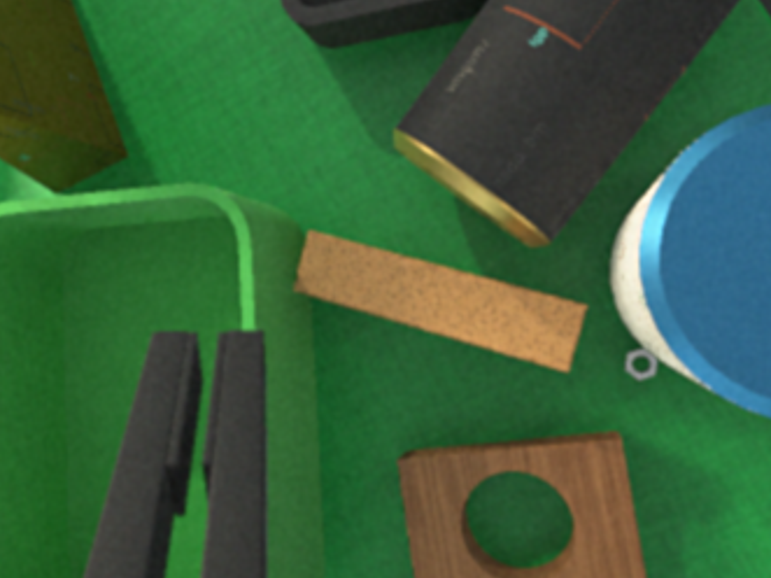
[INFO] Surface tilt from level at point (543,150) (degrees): 29
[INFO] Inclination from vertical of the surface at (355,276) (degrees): 90
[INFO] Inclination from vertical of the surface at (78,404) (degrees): 88
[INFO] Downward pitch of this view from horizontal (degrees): 78
